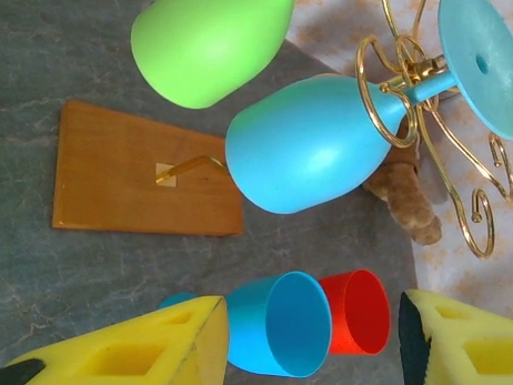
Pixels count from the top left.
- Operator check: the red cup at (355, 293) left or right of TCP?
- Right
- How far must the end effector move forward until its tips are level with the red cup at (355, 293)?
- 0.29 m
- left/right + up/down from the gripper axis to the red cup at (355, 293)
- Right 0.04 m and down 0.27 m
